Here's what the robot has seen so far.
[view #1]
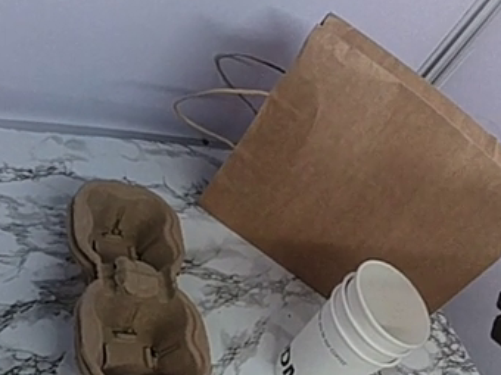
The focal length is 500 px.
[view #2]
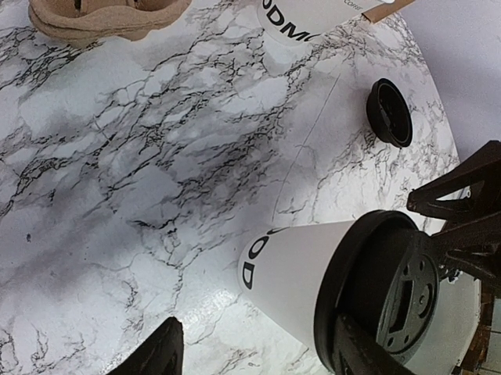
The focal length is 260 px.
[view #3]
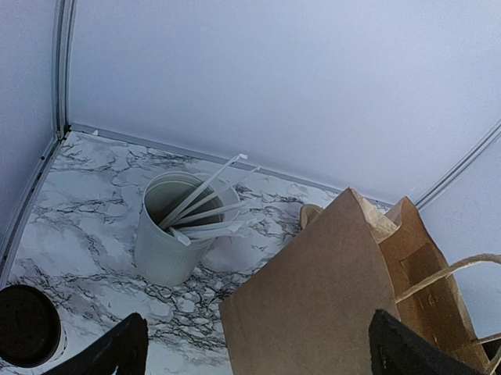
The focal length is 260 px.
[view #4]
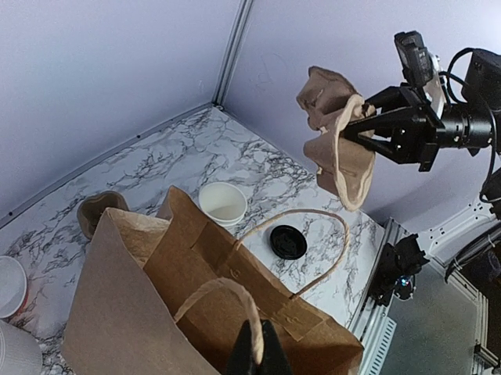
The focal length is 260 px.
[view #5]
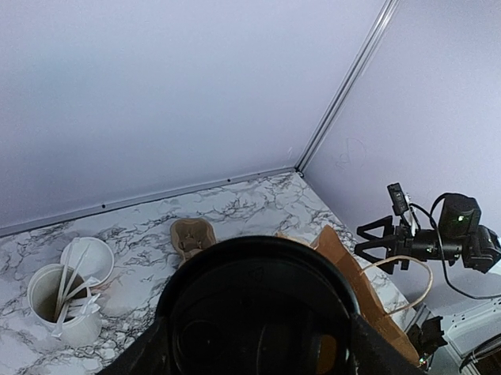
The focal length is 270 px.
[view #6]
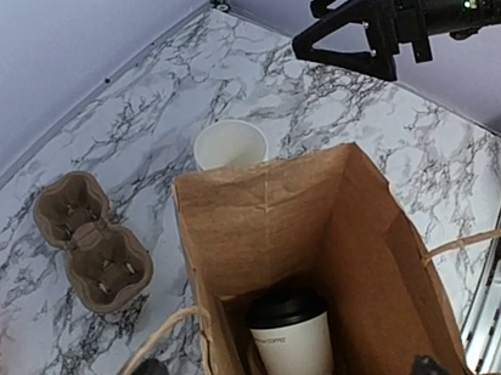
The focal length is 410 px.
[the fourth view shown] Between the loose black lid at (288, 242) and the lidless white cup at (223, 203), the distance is 0.21 m.
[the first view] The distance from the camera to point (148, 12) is 0.53 m.
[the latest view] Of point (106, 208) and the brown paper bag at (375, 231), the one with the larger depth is point (106, 208).
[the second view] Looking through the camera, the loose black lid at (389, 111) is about 0.31 m away.
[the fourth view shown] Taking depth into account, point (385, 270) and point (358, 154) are 0.47 m apart.
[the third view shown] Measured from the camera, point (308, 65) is 0.48 m away.
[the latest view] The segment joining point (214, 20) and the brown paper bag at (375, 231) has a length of 0.70 m.
